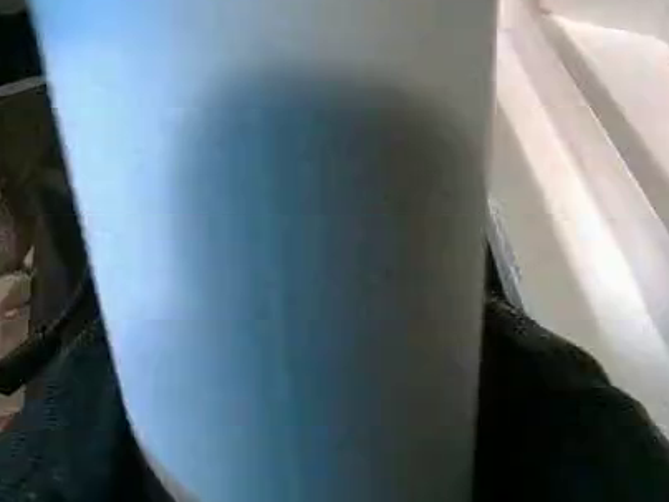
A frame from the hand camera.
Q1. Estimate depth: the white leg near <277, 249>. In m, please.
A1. It's roughly 0.05 m from the lens.

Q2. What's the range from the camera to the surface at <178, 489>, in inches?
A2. 3 in, roughly.

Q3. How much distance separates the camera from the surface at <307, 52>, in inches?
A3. Approximately 2 in.

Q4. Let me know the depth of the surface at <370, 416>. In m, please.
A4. About 0.06 m from the camera.

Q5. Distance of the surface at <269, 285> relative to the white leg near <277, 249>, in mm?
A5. Looks like 3 mm.

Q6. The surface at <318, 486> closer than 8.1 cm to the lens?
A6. Yes.

